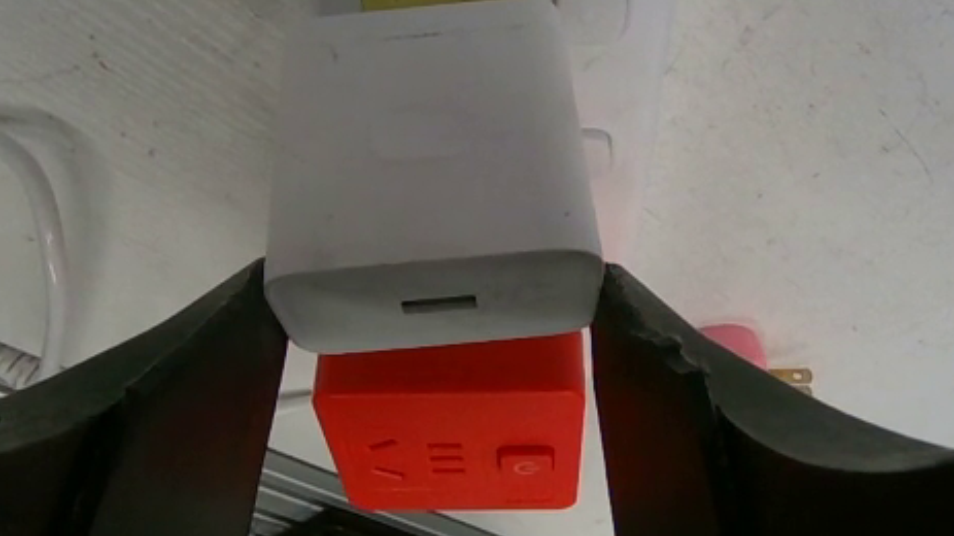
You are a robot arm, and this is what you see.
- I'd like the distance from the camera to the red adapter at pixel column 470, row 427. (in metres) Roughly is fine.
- roughly 0.18 m
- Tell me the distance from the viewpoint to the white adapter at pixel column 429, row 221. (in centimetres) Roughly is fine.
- roughly 13 cm
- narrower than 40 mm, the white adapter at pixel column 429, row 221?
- no
